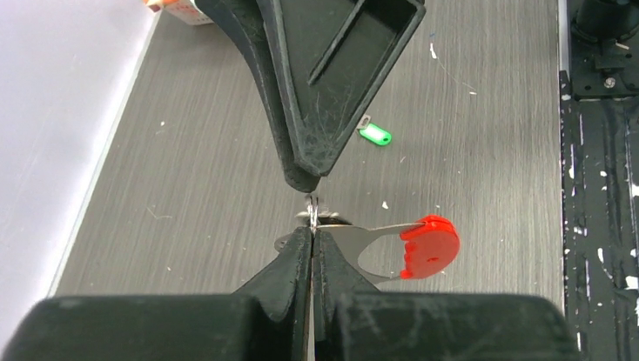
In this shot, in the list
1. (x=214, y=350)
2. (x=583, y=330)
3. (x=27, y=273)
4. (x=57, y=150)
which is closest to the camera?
(x=214, y=350)

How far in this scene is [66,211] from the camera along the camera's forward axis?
2.096ft

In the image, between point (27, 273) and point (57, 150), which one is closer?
point (27, 273)

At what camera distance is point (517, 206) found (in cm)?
41.7

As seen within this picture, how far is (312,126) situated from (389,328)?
0.112 m

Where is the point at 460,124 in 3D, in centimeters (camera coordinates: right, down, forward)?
(17.7, -7.0, 47.6)

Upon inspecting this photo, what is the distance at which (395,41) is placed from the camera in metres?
0.156

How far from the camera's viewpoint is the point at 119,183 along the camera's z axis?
25.00 inches

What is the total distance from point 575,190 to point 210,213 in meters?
0.461

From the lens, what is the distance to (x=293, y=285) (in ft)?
0.287

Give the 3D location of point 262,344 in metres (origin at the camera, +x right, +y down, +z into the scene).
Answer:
(-0.007, 0.020, 0.045)

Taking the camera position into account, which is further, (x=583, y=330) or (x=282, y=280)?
(x=583, y=330)

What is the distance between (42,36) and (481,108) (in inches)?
26.54

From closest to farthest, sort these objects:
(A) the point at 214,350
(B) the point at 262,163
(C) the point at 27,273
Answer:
(A) the point at 214,350
(B) the point at 262,163
(C) the point at 27,273

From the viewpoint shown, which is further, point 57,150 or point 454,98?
point 57,150

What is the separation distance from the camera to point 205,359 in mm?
31

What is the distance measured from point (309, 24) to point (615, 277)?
0.394 meters

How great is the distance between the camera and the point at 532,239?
1.309ft

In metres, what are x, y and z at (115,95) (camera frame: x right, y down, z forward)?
(-0.390, -0.163, 0.716)

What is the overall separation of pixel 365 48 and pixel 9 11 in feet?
2.152

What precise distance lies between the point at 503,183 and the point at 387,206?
13.4cm

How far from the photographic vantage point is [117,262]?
1.875ft

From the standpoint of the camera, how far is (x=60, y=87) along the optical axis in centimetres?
62.8
